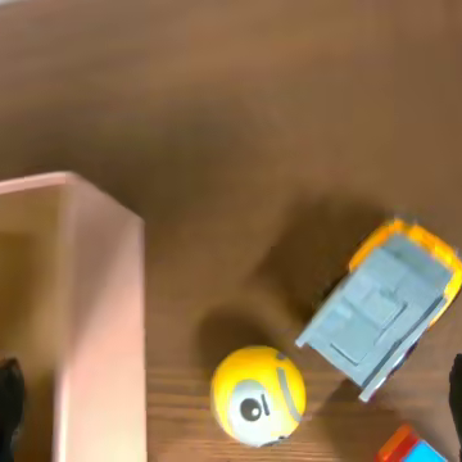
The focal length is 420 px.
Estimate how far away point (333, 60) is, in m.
0.338
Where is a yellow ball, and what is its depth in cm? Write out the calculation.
Location: (257, 389)
Opposite edges: (212, 396), (304, 396)
Size in pixels = 304 - 212 = 92 px
Real size ≈ 5.4 cm
Depth = focal length · real size / size in pixels = 420 · 5.4 / 92 = 24.7 cm
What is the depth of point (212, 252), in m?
0.320
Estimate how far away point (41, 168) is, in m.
0.381
